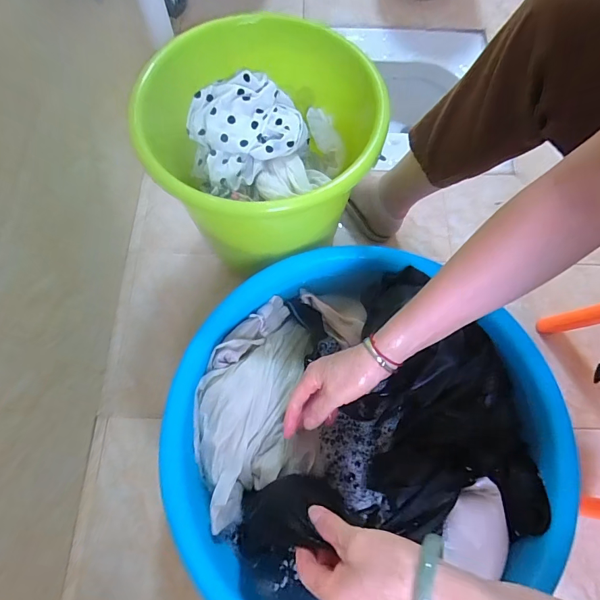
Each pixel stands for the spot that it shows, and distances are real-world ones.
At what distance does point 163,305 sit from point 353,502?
433 mm

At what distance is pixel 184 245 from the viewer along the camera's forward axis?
737 millimetres

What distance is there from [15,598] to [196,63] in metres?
0.74

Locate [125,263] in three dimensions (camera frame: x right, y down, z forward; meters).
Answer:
(-0.334, -0.069, 0.743)

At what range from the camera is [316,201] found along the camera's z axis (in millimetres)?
437

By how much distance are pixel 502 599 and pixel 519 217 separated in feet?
0.93

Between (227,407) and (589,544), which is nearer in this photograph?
(227,407)

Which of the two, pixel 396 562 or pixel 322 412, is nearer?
pixel 396 562

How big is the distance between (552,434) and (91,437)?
67.3 cm

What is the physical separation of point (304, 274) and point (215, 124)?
10.00 inches

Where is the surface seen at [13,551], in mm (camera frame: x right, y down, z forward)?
(-334, 294, 454)

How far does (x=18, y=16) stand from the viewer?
0.46 metres

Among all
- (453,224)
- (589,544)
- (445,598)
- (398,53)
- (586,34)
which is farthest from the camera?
(398,53)

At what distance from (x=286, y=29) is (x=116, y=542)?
0.78 metres

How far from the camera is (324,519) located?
34.3 centimetres

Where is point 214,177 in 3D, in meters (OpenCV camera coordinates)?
(-0.127, -0.182, 0.576)

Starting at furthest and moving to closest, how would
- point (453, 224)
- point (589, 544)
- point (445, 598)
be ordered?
point (453, 224)
point (589, 544)
point (445, 598)

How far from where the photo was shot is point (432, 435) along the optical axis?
0.46 metres

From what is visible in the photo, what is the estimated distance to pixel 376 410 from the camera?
509mm

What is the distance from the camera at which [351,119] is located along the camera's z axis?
0.68 m

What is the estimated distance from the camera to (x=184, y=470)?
0.48 metres

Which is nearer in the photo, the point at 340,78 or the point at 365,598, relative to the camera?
the point at 365,598

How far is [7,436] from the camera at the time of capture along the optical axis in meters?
0.45
